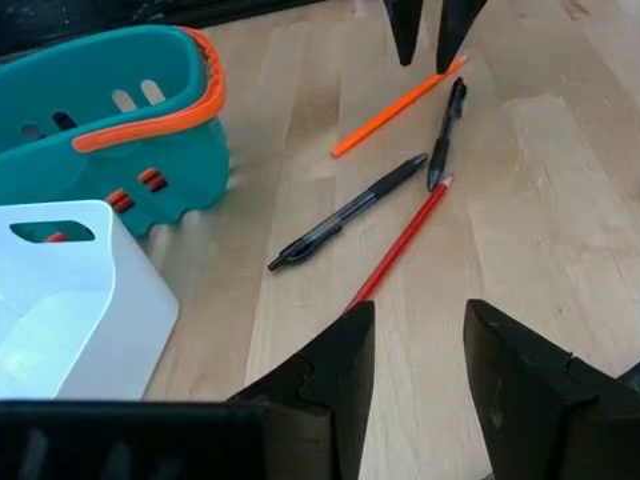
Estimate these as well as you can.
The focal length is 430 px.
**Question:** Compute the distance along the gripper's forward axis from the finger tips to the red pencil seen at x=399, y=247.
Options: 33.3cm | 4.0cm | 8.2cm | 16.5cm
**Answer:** 16.5cm

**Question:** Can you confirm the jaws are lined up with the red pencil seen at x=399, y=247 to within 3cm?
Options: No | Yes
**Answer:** No

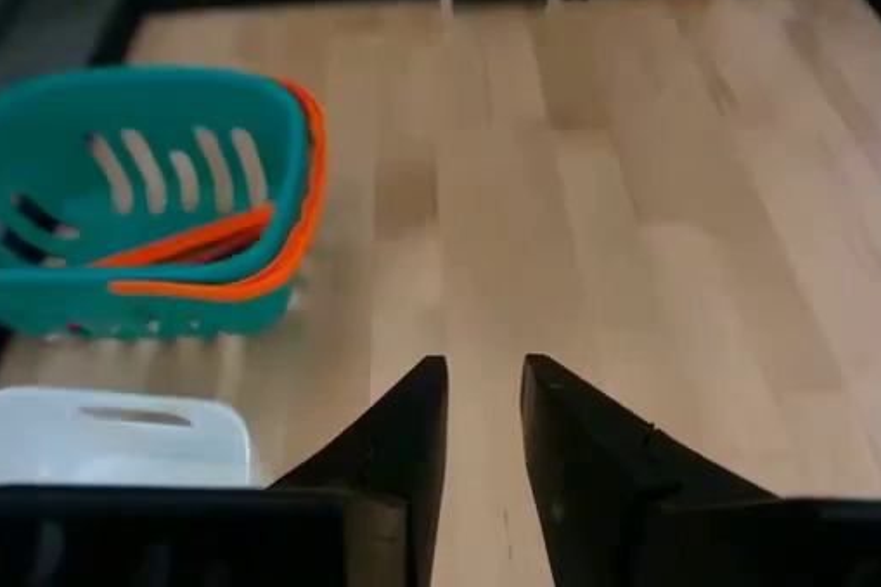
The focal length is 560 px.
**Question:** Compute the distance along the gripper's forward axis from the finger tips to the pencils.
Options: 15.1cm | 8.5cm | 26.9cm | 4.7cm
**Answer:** 26.9cm

